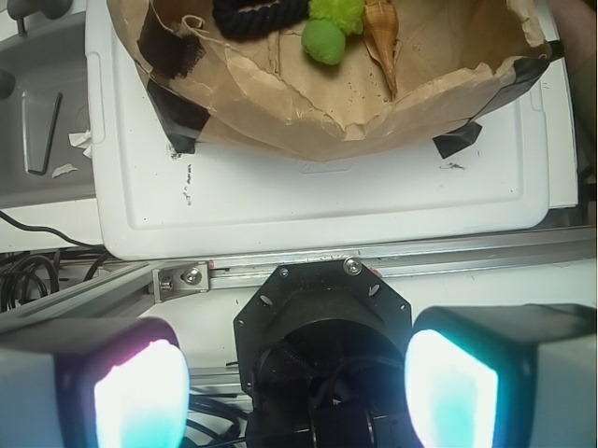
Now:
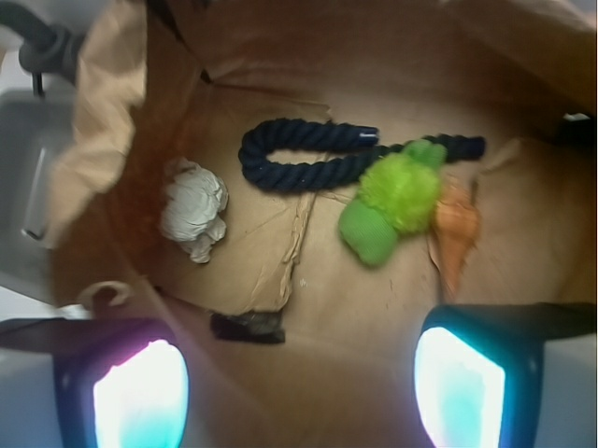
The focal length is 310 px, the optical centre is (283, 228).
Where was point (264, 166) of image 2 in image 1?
[236, 15]
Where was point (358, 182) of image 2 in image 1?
[307, 12]
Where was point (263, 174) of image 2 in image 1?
[237, 20]
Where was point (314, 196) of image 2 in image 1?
[278, 34]
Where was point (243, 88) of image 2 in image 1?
out of view
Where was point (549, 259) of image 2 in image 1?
[451, 37]
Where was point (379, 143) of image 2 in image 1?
out of view
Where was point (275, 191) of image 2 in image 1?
[247, 38]
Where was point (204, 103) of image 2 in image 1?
out of view
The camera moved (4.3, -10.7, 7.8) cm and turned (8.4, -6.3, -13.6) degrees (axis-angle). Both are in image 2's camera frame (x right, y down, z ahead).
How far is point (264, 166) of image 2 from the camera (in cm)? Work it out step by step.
In image 1: (236, 15)
Lens distortion: too large to triangulate
Estimated depth ≈ 21.3 cm
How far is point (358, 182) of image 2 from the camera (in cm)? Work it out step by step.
In image 1: (307, 12)
Lens distortion: too large to triangulate
Estimated depth ≈ 21.6 cm
